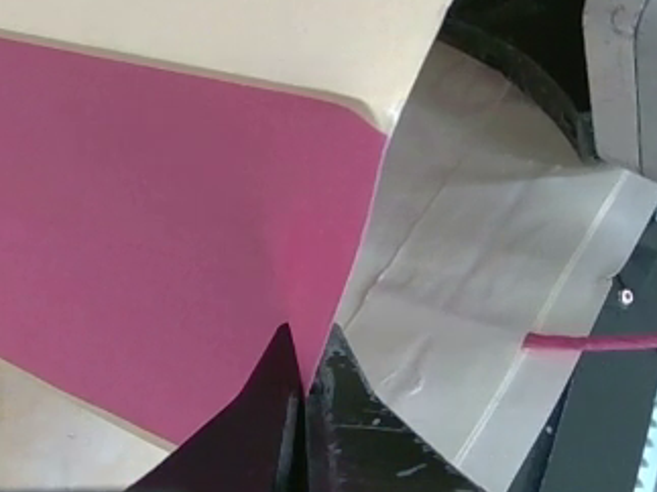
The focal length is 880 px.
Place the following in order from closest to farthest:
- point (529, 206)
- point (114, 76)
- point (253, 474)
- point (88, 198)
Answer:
point (253, 474), point (114, 76), point (88, 198), point (529, 206)

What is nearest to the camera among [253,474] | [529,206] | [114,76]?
[253,474]

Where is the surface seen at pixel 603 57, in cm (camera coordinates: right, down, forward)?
(4.3, -3.0, 13.8)

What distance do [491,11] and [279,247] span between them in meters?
0.142

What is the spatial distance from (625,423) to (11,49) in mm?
394

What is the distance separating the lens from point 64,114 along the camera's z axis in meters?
0.125

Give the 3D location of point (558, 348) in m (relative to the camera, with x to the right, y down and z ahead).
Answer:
(0.051, 0.023, 0.196)

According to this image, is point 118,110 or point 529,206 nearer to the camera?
point 118,110

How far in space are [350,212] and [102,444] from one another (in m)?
0.254

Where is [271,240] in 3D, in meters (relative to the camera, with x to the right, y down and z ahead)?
(-0.008, -0.001, 0.120)

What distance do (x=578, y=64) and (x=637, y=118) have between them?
0.081m

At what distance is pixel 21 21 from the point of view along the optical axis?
11.9cm

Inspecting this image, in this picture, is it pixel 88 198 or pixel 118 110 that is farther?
pixel 88 198

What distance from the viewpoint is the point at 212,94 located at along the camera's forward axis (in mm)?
106

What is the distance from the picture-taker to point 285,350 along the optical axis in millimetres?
127

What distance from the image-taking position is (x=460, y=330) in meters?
0.201

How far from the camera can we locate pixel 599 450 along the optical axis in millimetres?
433

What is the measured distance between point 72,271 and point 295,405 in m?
0.073

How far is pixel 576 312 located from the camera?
19.9 cm

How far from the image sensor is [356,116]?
0.316 ft

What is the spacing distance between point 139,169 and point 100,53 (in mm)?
20

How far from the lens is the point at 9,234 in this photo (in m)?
0.165
